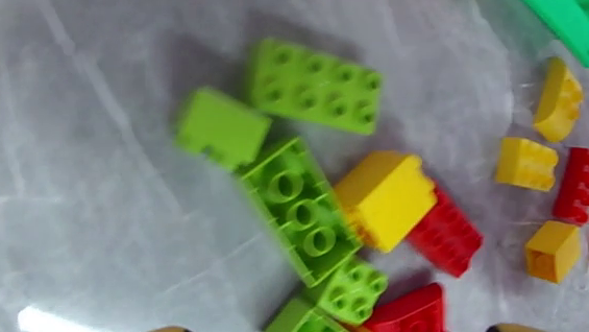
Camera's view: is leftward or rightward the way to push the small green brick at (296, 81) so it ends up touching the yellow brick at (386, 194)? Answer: rightward
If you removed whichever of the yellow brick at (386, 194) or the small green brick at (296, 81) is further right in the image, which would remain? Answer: the small green brick
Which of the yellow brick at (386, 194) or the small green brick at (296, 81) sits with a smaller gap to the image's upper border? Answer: the small green brick
